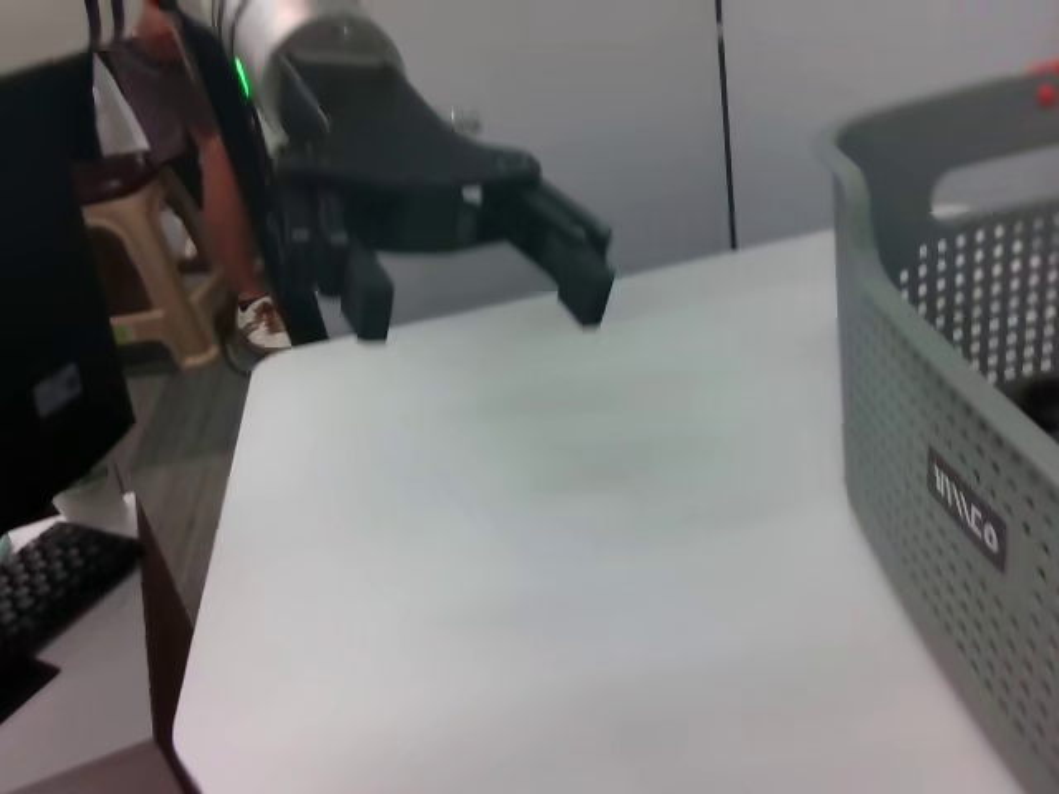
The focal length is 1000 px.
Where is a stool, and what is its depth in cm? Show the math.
Position in the image: (123, 191)
Endpoints: (129, 154), (185, 368)
Span in pixels = √((185 − 129)² + (368 − 154)²) = 221 px
Real span ≈ 52.4 cm
Depth = focal length × real span / span in pixels = 1000 × 52.4 / 221 = 237.1 cm
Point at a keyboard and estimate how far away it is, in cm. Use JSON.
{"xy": [75, 563], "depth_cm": 93.0}
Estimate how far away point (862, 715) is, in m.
0.423
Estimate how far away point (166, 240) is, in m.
2.414
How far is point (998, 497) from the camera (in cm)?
33.6
